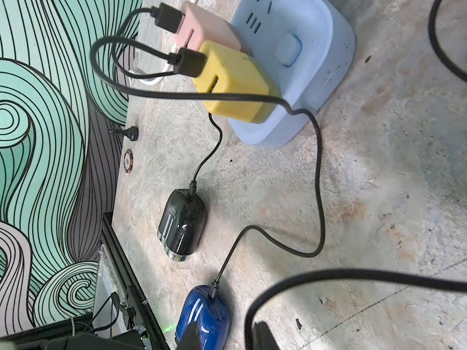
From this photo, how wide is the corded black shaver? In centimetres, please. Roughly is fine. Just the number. 5
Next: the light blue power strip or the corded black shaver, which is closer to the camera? light blue power strip
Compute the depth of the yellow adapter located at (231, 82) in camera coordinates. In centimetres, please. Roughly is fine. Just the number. 15
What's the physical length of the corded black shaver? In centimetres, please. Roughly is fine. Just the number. 8
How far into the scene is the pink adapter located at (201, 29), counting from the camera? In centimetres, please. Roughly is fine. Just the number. 16
